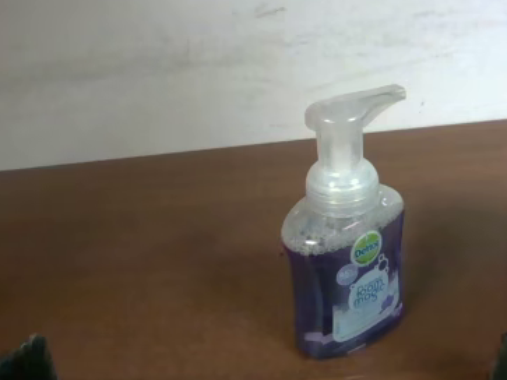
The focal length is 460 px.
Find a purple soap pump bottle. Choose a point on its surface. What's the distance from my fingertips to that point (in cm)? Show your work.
Where the fingertips would meet: at (273, 358), depth ≈ 9.5 cm
Purple soap pump bottle: at (342, 222), depth ≈ 25.6 cm
Ahead = object depth − fingertip depth = 25.6 − 9.5 = 16.1 cm
Right of the fingertips ≈ 3.7 cm
Down from the fingertips ≈ -2.0 cm
Straight-line distance = √(ahead² + right² + down²) = √(16.1² + 3.7² + (-2.0)²) = 16.6 cm
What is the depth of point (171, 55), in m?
0.583
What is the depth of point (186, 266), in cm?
41.4
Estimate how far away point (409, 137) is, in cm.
59.5
